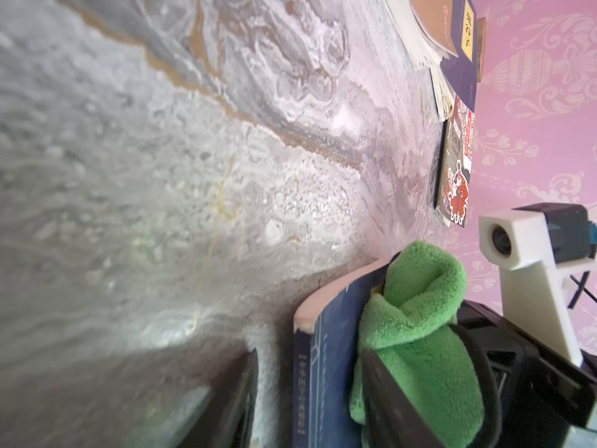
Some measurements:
How distant is the green cloth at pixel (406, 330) from the gripper fingertips in millimetres? Answer: 68 mm
How far must the fingertips go to be at the book at pixel (326, 319) in millimetres? Answer: 22 mm
